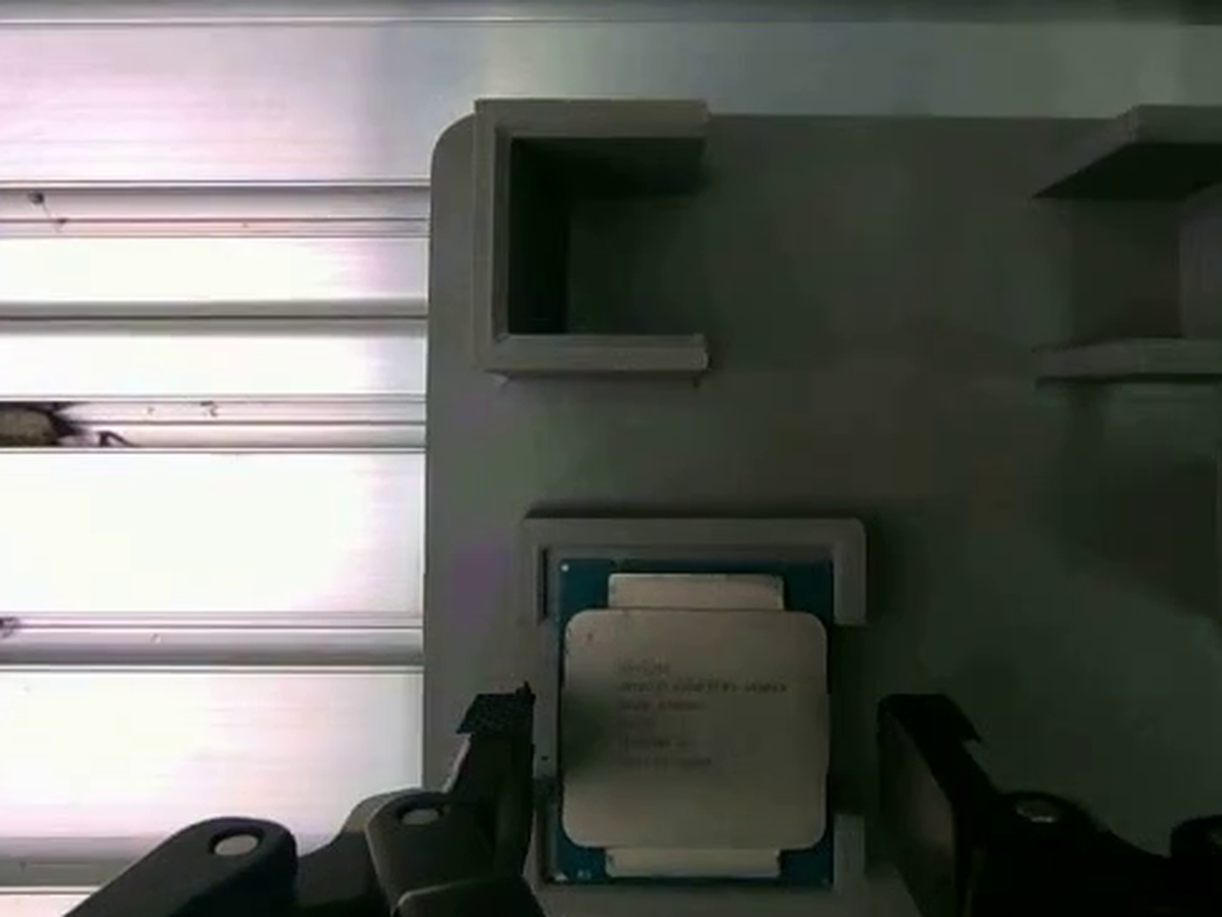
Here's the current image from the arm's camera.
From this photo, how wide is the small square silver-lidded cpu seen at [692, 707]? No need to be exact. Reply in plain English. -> Side to side, the width of the small square silver-lidded cpu seen at [692, 707] is about 4 centimetres.
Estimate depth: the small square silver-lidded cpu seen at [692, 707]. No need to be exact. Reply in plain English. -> In camera coordinates, the small square silver-lidded cpu seen at [692, 707] has a depth of 16 centimetres.
